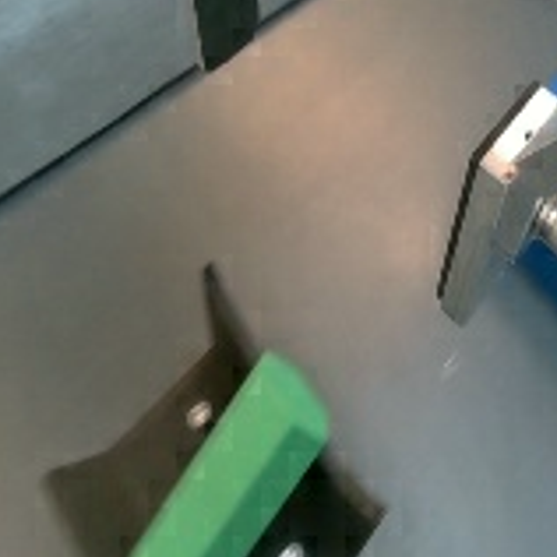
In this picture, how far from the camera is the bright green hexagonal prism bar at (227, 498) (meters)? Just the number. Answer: 0.231
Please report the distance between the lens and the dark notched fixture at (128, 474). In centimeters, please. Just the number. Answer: 29.8
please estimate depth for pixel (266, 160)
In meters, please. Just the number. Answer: 0.390
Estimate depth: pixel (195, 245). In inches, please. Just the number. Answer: 14.2
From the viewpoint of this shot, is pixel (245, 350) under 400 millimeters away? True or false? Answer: True.
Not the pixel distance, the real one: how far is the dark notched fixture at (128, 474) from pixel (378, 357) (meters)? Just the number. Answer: 0.151
